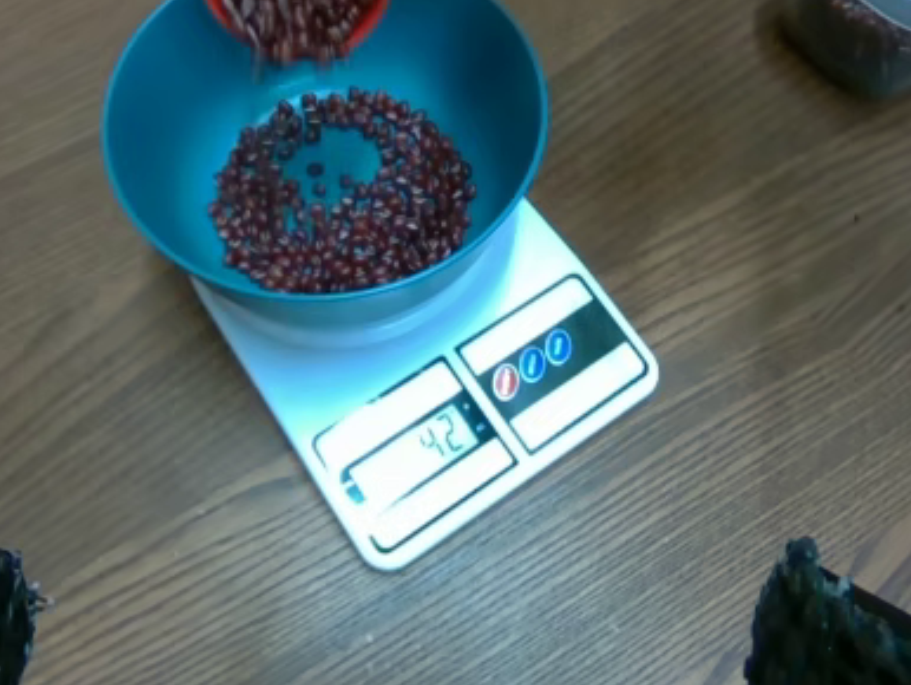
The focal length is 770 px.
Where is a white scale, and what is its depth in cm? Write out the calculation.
Location: (435, 402)
Edge pixels: (285, 432), (573, 250)
Apparent size = sqrt((573 - 285)^2 + (432 - 250)^2) = 341 px
Actual size: about 15.3 cm
Depth = focal length * actual size / apparent size = 770 * 15.3 / 341 = 34.5 cm
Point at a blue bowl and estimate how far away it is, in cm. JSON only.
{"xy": [444, 57], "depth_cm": 34.5}
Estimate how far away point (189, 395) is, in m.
0.351
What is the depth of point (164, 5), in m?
0.306
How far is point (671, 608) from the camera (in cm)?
31.1
